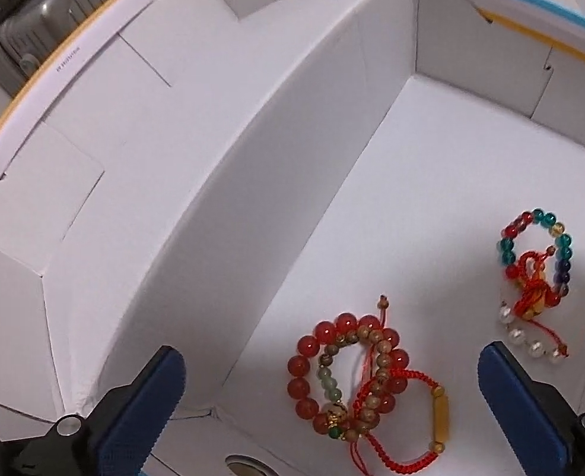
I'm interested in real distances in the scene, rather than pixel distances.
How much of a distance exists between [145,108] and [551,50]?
1.166ft

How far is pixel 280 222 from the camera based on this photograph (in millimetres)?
208

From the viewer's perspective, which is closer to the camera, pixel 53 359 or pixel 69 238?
pixel 53 359

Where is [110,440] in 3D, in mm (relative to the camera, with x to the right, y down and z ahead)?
(-43, 45, 66)

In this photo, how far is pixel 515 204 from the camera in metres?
0.231

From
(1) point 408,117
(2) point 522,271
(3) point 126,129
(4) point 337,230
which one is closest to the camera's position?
(2) point 522,271

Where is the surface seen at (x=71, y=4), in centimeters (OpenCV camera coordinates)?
(-30.0, -30.5, 34.1)

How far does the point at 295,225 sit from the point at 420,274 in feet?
0.289

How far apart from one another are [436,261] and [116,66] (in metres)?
0.330

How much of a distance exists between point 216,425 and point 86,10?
51.0 centimetres

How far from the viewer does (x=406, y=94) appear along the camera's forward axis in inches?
11.38

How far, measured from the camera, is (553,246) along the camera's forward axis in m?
0.210

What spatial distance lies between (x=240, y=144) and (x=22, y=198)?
9.85 inches

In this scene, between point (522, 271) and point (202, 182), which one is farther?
point (522, 271)

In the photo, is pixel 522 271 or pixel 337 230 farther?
pixel 337 230

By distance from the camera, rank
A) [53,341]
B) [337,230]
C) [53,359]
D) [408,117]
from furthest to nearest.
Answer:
[408,117], [337,230], [53,341], [53,359]

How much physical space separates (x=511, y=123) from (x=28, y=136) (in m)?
0.421

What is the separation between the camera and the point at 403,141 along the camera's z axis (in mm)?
271

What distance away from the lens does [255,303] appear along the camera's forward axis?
22.2cm

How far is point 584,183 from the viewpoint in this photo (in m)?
0.224

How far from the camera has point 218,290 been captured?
0.592 ft

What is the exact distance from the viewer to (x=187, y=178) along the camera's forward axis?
5.84 inches

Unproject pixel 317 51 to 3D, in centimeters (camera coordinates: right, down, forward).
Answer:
(1.0, -9.2, 16.5)
